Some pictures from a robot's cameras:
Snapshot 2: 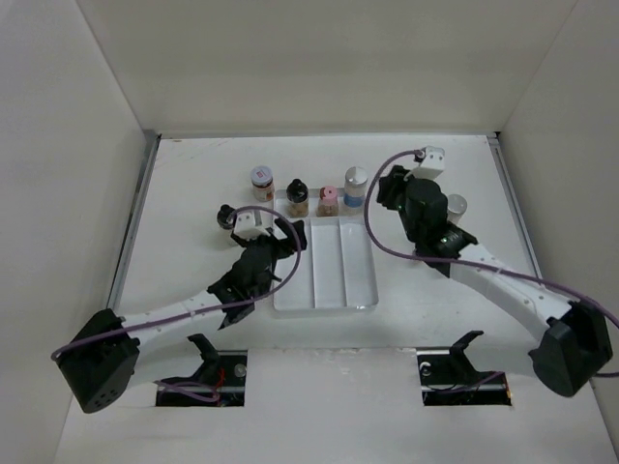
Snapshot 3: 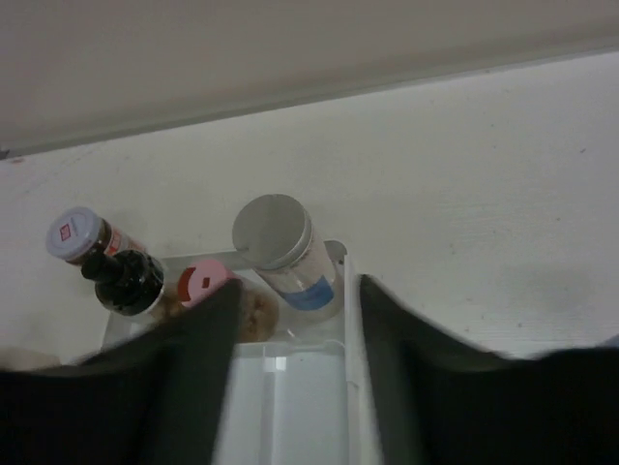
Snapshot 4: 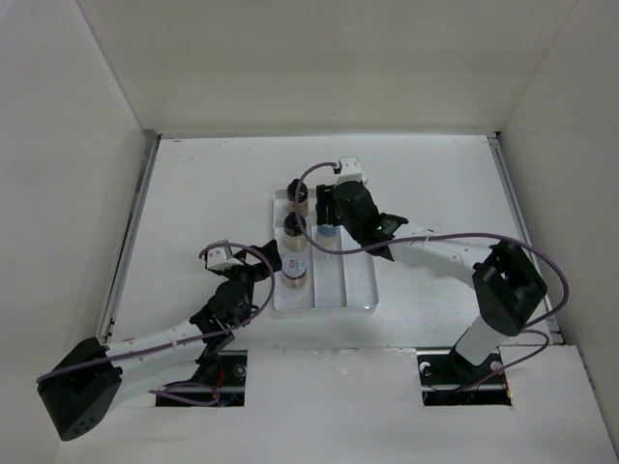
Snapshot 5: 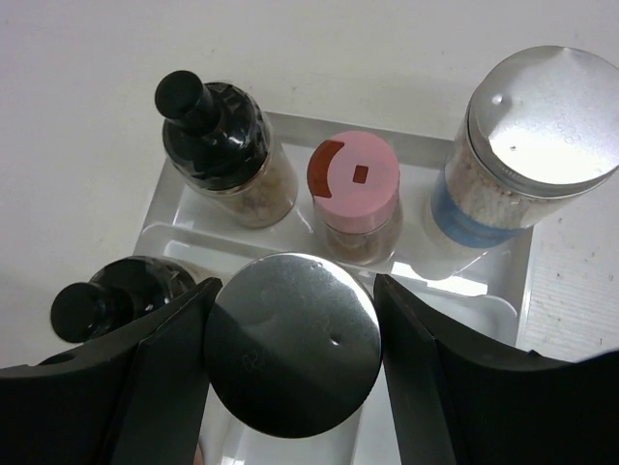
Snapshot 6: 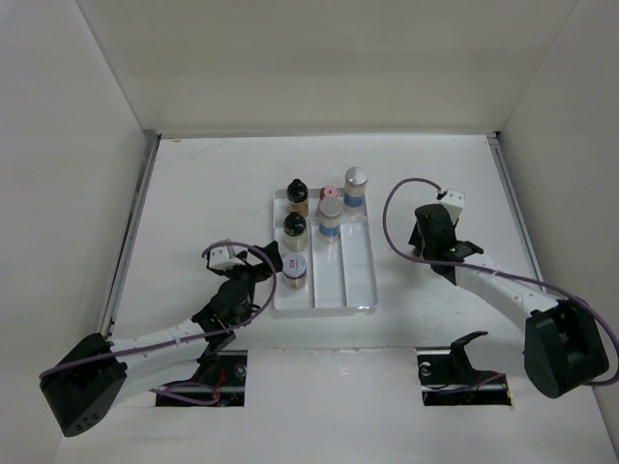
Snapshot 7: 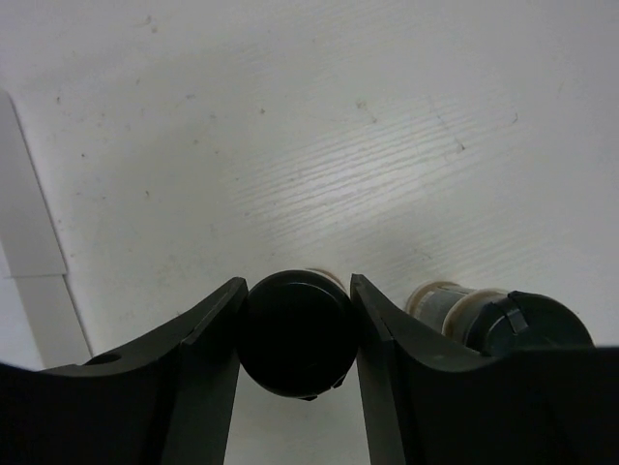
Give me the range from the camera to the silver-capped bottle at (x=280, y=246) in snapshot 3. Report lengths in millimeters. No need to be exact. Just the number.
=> 263
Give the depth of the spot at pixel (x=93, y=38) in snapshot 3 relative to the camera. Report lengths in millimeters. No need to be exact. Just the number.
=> 495
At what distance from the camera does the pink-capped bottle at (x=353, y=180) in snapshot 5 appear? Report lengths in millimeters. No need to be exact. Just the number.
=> 189
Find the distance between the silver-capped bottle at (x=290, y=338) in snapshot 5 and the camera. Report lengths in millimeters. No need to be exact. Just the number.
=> 113
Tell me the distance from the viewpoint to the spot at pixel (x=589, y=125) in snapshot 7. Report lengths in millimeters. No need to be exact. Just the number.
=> 229
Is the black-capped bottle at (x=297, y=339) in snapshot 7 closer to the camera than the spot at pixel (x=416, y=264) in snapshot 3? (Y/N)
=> Y
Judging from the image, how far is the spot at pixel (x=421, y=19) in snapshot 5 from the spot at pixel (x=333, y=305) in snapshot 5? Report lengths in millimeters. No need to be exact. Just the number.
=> 317
